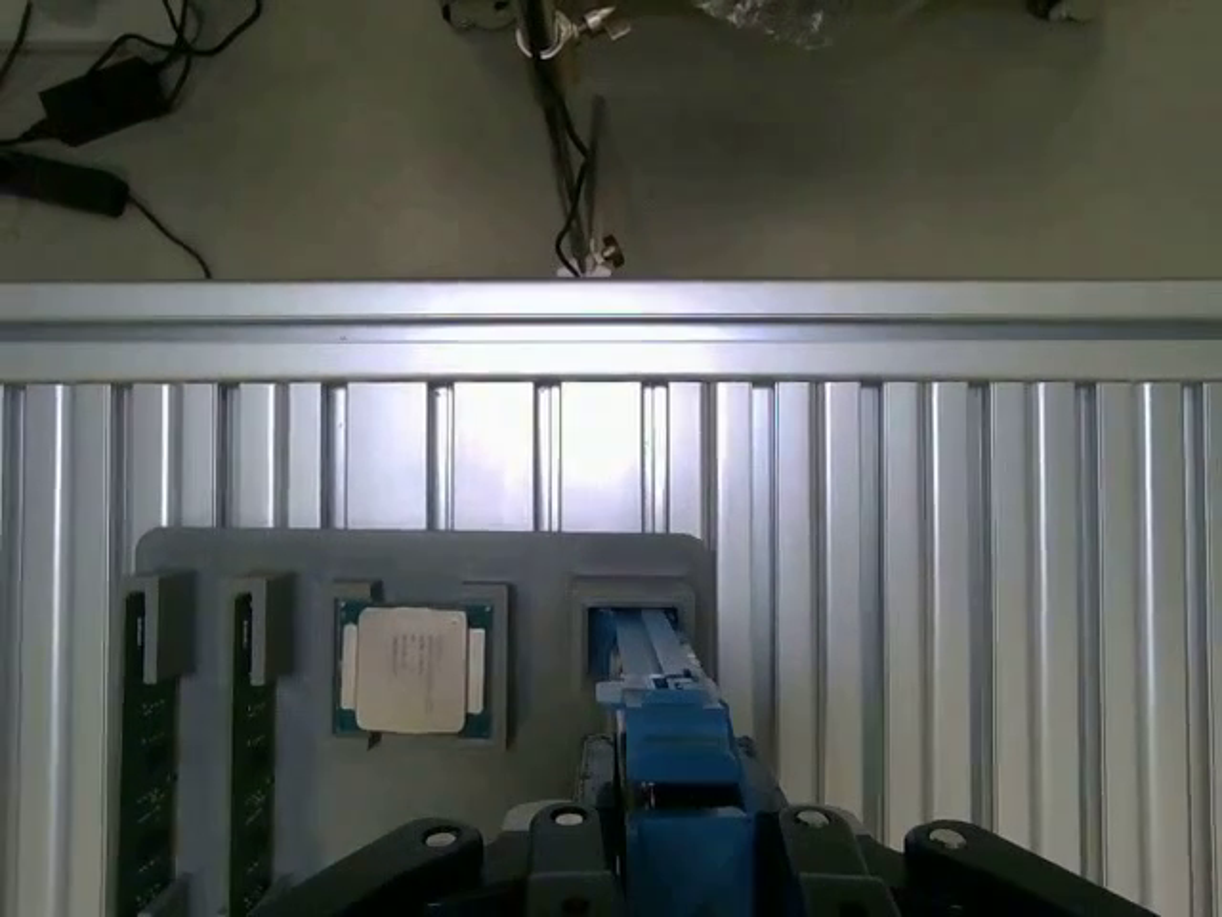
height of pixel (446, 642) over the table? It's 2 cm up.
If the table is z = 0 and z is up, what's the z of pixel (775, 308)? Its height is 0 cm.
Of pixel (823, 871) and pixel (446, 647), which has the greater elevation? It's pixel (823, 871).
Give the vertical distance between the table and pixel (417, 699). It's 2 cm up.
